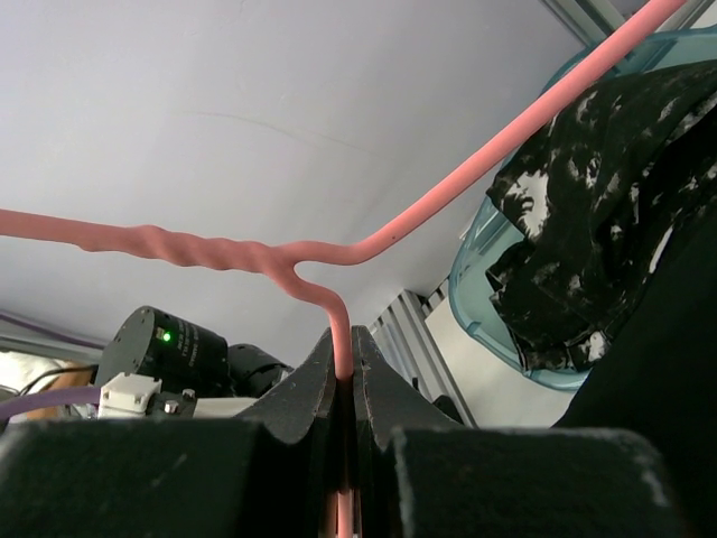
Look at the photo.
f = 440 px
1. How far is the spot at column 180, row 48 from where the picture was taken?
45.2 cm
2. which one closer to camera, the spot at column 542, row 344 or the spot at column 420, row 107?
the spot at column 542, row 344
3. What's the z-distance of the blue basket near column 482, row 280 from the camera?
58.0 cm
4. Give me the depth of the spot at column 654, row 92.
33.5 cm
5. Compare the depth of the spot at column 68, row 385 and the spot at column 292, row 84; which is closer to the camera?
the spot at column 292, row 84
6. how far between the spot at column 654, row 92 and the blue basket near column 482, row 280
29.4 cm
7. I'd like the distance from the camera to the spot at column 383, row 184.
61.1 cm
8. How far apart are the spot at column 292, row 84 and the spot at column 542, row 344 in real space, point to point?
38.8 cm
